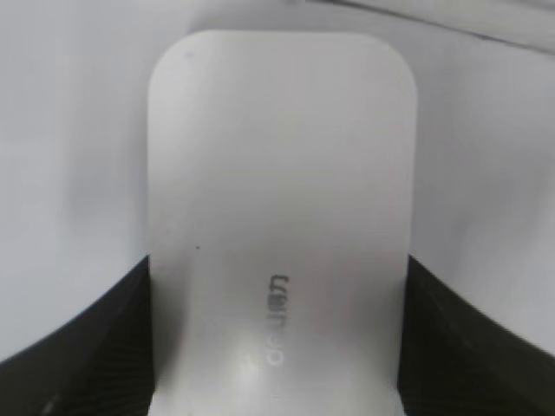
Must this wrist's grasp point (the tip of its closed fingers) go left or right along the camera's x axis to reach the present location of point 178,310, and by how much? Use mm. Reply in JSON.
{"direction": "left", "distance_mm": 22}

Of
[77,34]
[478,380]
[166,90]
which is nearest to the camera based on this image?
[478,380]

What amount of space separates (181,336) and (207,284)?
1.4 cm

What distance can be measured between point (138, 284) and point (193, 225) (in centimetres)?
1.8

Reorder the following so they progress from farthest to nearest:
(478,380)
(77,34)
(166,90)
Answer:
(77,34) → (166,90) → (478,380)

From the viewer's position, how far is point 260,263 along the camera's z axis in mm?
97

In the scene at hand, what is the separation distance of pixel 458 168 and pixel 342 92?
0.079 meters

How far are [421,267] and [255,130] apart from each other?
0.054 m

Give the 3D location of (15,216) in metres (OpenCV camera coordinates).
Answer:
(-0.093, 0.009, 0.152)

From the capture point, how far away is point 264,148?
9.3cm

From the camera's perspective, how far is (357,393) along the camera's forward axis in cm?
10.3

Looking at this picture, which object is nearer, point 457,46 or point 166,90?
point 166,90

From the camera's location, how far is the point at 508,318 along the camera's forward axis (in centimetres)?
16.3

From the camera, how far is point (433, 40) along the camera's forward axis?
0.468ft

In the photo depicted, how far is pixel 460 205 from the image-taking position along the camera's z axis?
0.507 ft

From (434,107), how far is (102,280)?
134 mm

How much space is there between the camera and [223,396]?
0.101 metres

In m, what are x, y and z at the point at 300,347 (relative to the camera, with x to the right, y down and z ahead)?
(0.005, 0.036, 0.100)

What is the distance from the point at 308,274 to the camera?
9.7 centimetres

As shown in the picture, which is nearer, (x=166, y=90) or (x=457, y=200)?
(x=166, y=90)

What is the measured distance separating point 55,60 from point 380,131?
111mm

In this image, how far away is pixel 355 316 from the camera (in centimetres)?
10.0

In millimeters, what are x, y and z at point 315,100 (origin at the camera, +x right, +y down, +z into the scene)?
(8, -20, 92)

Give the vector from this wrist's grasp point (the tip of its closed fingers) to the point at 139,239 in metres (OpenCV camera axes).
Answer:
(-0.049, -0.008, 0.033)

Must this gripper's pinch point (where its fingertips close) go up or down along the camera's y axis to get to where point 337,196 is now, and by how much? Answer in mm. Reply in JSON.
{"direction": "up", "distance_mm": 24}

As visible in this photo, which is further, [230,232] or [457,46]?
[457,46]

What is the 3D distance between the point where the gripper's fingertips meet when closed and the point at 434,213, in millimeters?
69
